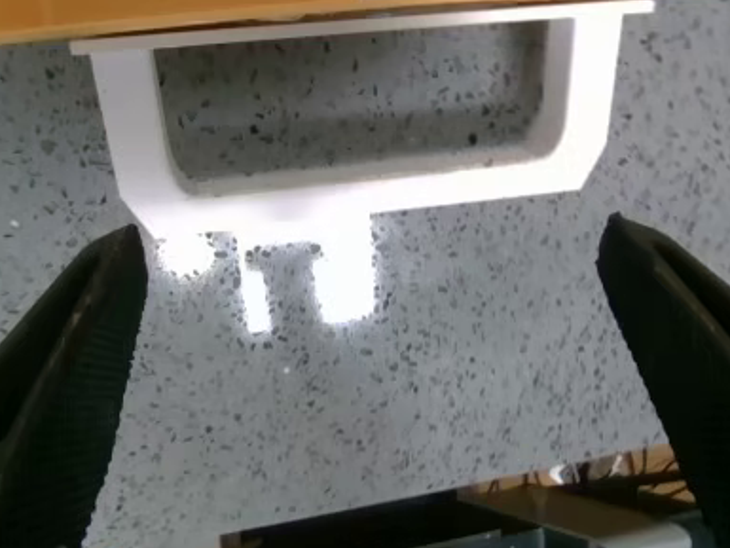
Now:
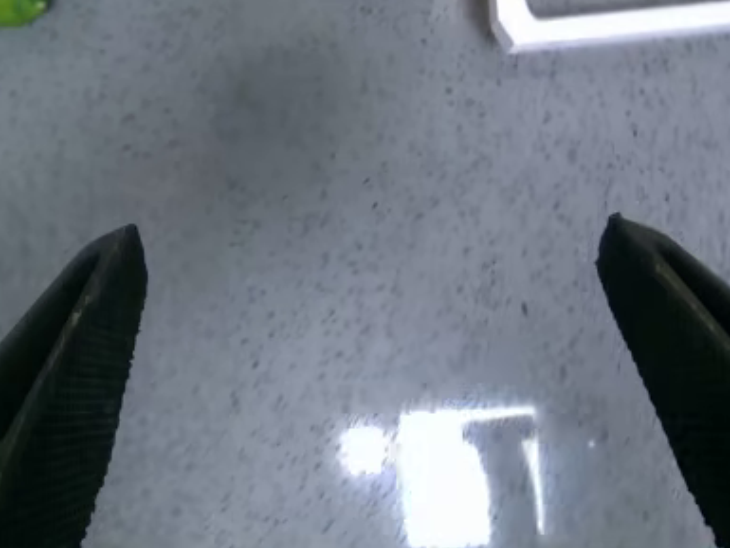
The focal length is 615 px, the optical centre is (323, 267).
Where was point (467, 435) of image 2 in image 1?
hidden
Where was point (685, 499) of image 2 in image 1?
[411, 424]
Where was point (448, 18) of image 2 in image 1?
out of view
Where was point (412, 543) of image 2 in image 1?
hidden
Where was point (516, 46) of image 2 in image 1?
out of view
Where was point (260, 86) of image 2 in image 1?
out of view
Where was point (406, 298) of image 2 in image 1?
out of view
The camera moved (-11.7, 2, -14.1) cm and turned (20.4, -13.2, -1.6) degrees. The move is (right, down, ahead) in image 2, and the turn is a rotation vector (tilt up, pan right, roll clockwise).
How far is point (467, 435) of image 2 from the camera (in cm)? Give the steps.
Match in image 1: hidden, so can't triangulate
Depth ≈ 35.1 cm
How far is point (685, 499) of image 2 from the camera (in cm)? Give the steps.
Match in image 1: (411, 424)
Lens distortion: small
Without the rotation = (411, 424) rotated by (-20.4, 13.2, 1.6) degrees = (588, 722)
Disparity in y = 722 - 499 = 223 px
Pixels from centre = 722 - 267 = 455 px
Depth = (focal length * move down - pixels from centre * move ahead) / disparity = (615 * 2 - 455 * (-14.1)) / 223 = (1230 - (-6415.5)) / 223 = 7645.5 / 223 = 34.3 cm
